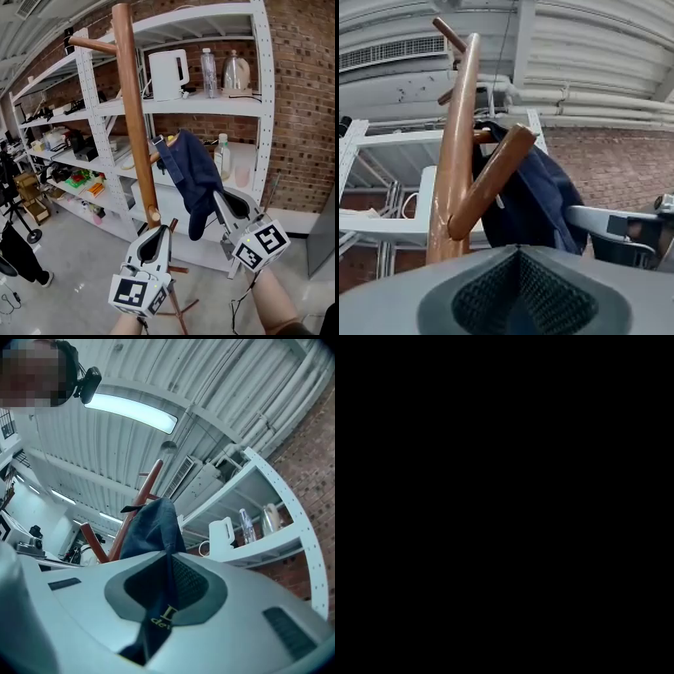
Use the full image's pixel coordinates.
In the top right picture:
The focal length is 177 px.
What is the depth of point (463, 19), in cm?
117.6
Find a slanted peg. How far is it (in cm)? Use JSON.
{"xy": [492, 173], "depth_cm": 10.8}
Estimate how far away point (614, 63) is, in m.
1.60
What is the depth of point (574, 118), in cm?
166.8
